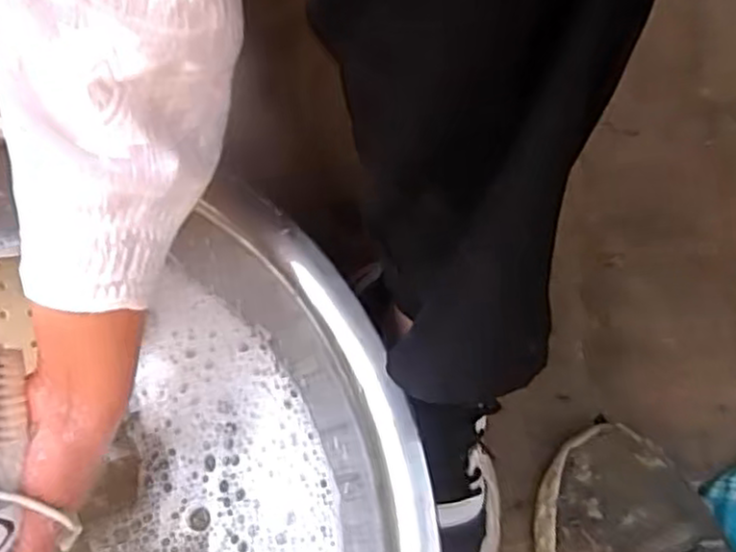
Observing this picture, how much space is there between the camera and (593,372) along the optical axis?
595 mm

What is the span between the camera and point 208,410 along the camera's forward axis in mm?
507

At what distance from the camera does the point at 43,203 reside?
0.358m

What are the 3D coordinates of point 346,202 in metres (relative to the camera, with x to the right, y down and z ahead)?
(-0.022, -0.061, 0.648)

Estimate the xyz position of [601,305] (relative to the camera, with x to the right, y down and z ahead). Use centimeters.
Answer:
(18.8, 2.8, 61.8)

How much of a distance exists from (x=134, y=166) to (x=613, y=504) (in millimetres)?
374

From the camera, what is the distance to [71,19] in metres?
0.301

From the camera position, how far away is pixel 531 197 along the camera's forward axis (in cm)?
28.9

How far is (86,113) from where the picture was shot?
325mm

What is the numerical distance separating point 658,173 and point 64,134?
510mm

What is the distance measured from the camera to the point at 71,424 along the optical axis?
397 mm

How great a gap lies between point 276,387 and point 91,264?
0.193m

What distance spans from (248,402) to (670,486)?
29.3cm

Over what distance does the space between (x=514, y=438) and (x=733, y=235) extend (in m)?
0.260

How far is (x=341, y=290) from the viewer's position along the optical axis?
0.434 metres

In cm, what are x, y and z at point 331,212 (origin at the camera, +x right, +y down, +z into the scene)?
(-3.6, -5.3, 65.6)

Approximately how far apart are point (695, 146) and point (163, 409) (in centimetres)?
51.3

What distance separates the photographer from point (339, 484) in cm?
48.3
